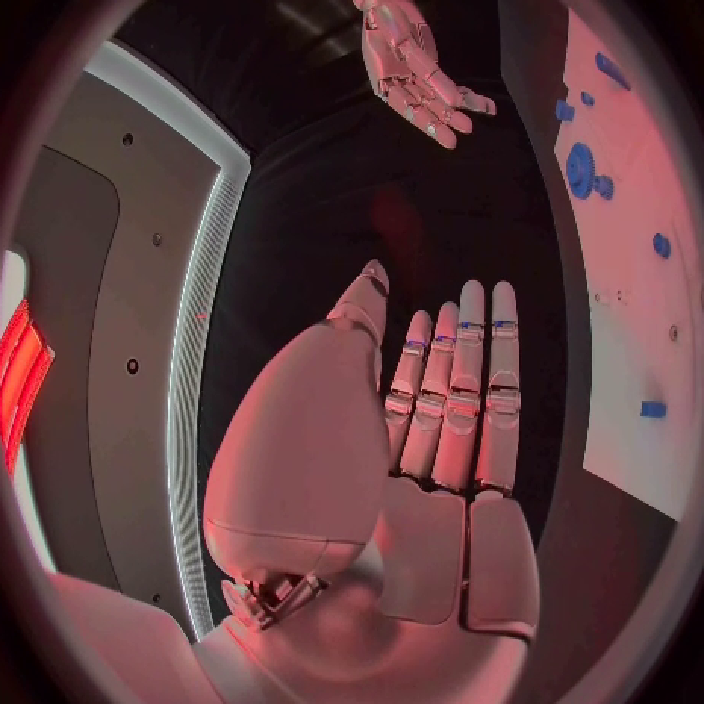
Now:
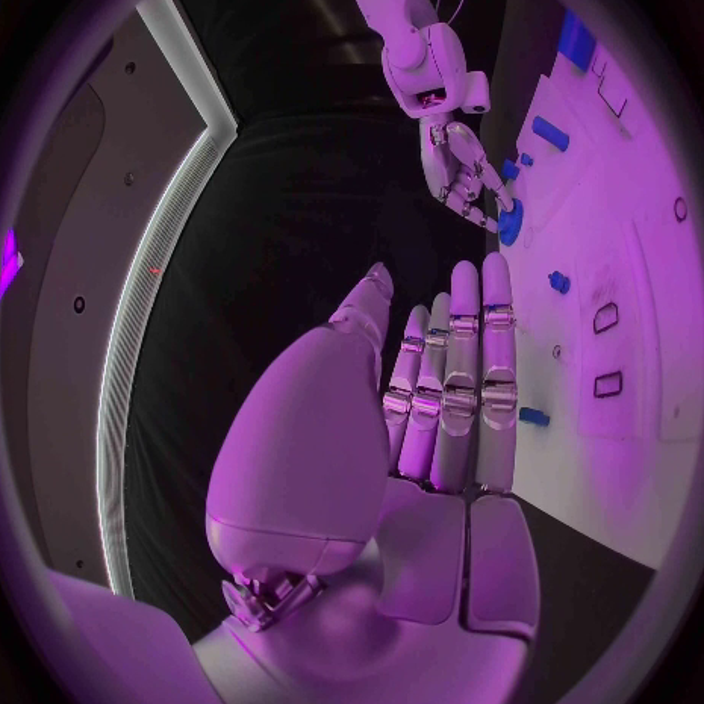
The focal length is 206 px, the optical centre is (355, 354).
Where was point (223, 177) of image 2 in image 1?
[248, 209]
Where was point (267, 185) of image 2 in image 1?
[293, 202]
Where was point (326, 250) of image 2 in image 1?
[368, 250]
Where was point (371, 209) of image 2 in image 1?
[406, 194]
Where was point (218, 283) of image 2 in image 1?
[265, 313]
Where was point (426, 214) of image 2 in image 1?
[464, 182]
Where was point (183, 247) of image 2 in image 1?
[224, 286]
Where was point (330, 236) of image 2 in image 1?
[370, 235]
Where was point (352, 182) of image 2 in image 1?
[379, 172]
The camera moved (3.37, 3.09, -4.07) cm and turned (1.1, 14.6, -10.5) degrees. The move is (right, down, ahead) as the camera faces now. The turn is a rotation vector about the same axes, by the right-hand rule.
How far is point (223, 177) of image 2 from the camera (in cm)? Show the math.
Same point in image 1: (248, 209)
Lens distortion: too large to triangulate
Depth by eye ≈ 103.7 cm
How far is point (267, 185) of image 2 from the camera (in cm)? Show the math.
Same point in image 1: (293, 202)
Lens distortion: too large to triangulate
Depth by eye ≈ 91.1 cm
